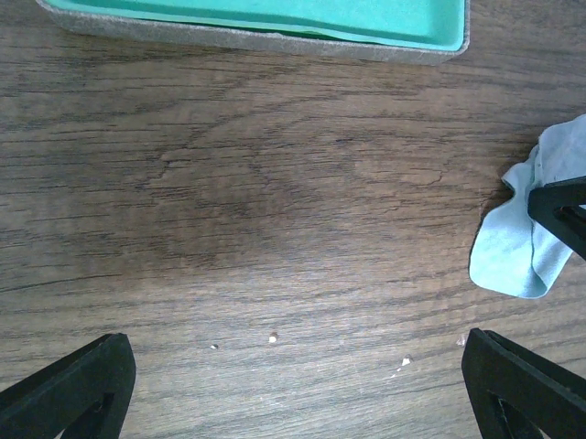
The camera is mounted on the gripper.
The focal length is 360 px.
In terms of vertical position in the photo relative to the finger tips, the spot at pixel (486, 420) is further down.
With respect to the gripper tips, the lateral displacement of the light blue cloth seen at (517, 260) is 0.118 metres to the right.
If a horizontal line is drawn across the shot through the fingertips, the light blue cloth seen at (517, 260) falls above it.
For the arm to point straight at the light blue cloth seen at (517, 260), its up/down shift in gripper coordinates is 0.027 metres down.
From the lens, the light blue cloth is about 0.191 metres away.
